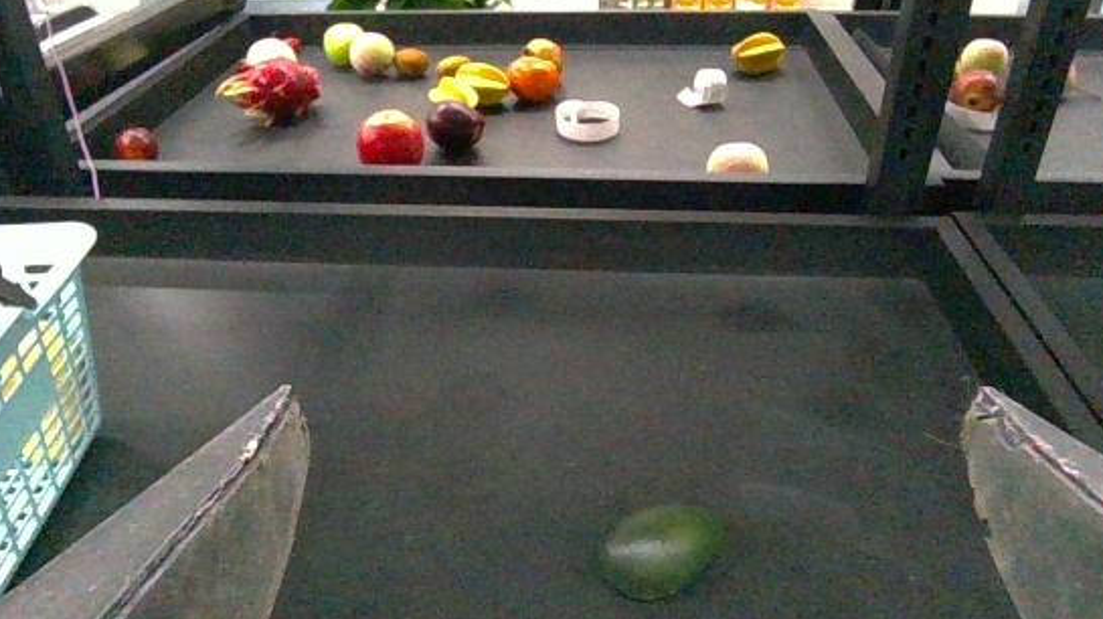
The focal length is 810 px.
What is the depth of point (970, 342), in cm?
77.0
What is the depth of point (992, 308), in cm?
74.4
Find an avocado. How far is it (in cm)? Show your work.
Pixel: (664, 549)
Opposite edges: (624, 596), (692, 506)
Size in the image = sqrt((692 - 624)^2 + (596 - 506)^2) = 113 px
True size: about 7.7 cm
Depth = focal length * true size / size in the image = 810 * 7.7 / 113 = 55.2 cm
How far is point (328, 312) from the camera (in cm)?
85.8
